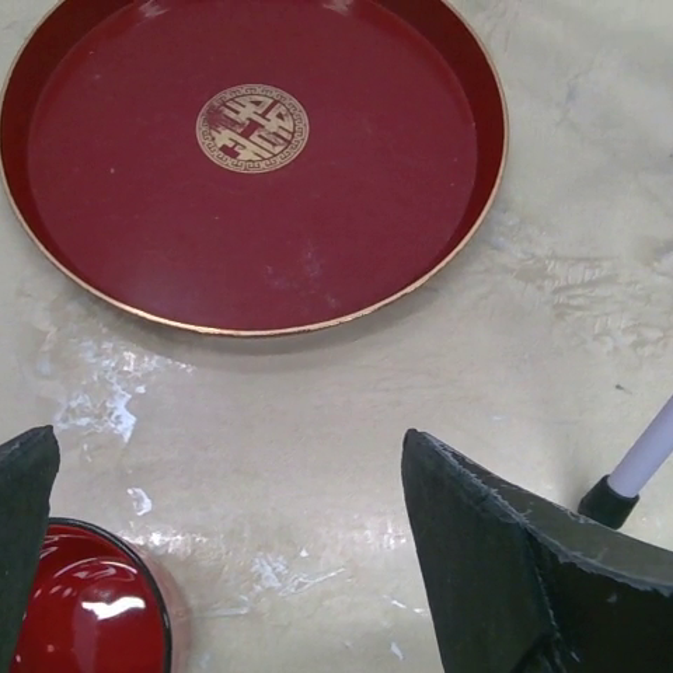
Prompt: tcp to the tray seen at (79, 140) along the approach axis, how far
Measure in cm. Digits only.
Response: 26.2

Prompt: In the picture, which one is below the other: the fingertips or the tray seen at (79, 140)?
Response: the fingertips

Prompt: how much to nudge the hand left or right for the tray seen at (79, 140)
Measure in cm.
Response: left: 10.5

